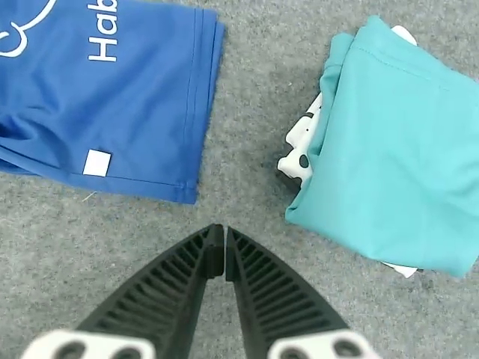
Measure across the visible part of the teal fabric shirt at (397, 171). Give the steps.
True size ≈ 16.1 cm
Edges: (375, 258), (428, 54)
Size in the image = √((428 − 375)² + (258 − 54)²) = 211 px
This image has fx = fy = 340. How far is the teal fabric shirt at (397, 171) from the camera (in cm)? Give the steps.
Distance from the camera = focal length × true size / size in the image = 340 × 16.1 / 211 = 25.9 cm
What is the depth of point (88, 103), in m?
0.243
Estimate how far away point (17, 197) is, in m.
0.237
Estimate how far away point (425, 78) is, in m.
0.256
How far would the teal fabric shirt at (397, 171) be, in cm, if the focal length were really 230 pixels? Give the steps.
Distance from the camera = focal length × true size / size in the image = 230 × 16.1 / 211 = 17.5 cm
